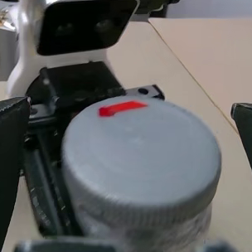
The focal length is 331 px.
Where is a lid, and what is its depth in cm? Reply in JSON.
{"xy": [140, 158], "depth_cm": 9.5}
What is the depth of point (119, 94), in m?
0.160
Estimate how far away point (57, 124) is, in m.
0.149
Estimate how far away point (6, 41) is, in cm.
22.7
